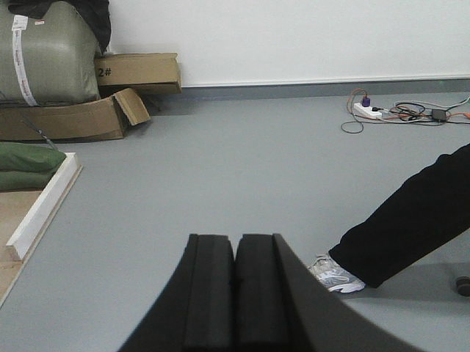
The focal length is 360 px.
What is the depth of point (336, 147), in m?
1.999
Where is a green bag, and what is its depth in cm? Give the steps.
Location: (28, 166)
Endpoints: (33, 145), (33, 188)
Size in pixels = 188 − 145 = 43 px
Actual size ≈ 19.5 cm
Depth = focal length × actual size / size in pixels = 360 × 19.5 / 43 = 163.3 cm
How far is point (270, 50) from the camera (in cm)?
243.1
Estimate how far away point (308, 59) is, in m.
2.474
